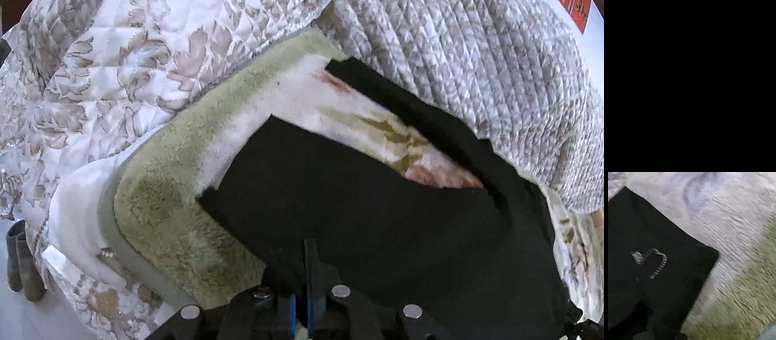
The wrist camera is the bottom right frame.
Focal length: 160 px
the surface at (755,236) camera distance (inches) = 5
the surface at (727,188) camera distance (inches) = 6
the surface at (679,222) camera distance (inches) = 8
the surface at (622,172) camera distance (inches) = 17
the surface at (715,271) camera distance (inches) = 5
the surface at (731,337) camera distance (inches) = 4
